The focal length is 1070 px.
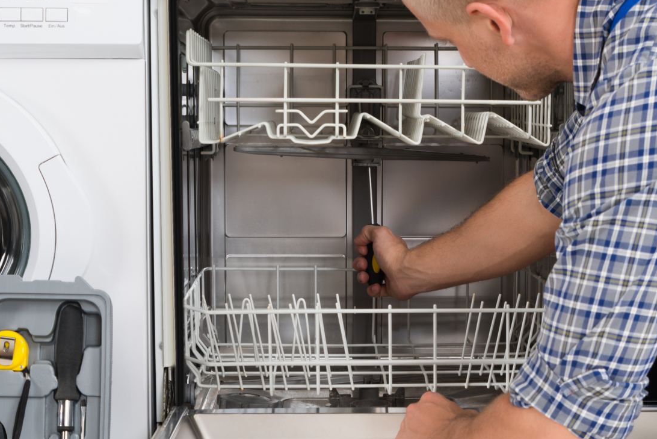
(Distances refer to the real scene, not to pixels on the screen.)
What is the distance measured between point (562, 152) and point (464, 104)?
23 centimetres

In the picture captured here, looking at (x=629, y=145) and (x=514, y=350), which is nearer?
(x=629, y=145)

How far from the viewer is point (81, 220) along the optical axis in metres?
1.57

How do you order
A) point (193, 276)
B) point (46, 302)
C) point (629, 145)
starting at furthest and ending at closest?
point (193, 276), point (46, 302), point (629, 145)

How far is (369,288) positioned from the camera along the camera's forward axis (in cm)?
172

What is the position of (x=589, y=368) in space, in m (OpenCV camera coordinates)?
(0.26, 0.15, 1.04)

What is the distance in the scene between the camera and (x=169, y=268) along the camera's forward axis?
65.2 inches

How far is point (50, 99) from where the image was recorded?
1598mm

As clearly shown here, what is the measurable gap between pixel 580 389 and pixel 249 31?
112 centimetres

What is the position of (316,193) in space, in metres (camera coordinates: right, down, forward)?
(-0.02, -0.05, 2.02)

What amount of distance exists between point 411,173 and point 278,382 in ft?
1.60

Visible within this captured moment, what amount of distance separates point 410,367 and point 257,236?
40 cm

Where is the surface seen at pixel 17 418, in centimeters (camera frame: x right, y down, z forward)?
(-44, 28, 150)

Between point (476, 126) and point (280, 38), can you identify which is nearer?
point (476, 126)

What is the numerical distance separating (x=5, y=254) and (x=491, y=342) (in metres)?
0.81

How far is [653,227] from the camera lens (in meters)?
1.00

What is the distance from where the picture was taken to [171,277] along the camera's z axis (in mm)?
1655

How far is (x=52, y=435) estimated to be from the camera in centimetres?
151

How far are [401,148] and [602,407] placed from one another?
2.69ft

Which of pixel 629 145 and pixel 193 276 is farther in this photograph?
pixel 193 276

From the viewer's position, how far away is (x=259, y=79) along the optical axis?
1991 mm

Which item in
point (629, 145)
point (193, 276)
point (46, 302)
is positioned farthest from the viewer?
point (193, 276)

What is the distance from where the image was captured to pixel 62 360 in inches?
59.1
